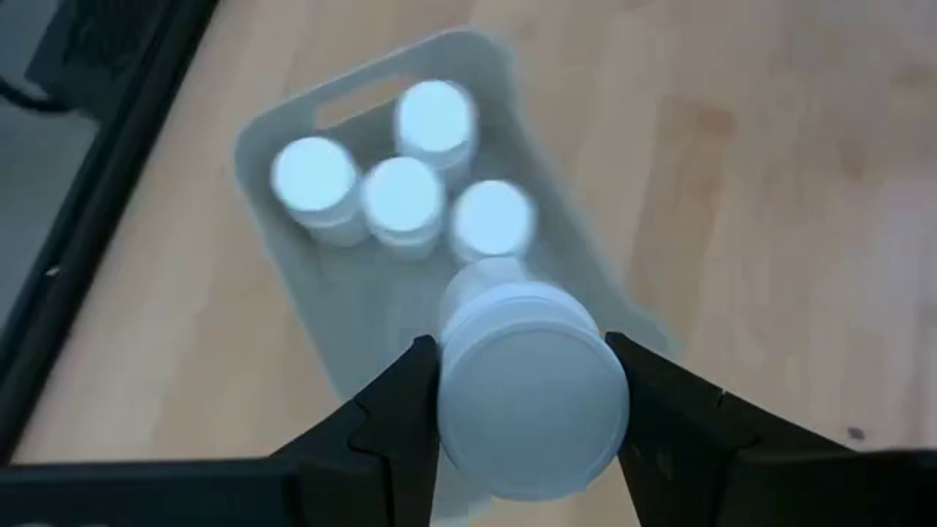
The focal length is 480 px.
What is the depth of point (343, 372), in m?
0.28
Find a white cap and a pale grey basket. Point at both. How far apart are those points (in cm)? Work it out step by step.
White cap: at (492, 227), depth ≈ 22.2 cm
Pale grey basket: at (366, 294), depth ≈ 28.5 cm
Difference in the image plane ≈ 8.1 cm
Depth difference = 28.5 − 22.2 = 6.3 cm
Straight-line distance = √(difference in the image plane² + depth difference²) = √(8.1² + 6.3²) = 10.3 cm
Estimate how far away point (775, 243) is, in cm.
30.5
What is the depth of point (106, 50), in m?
0.31
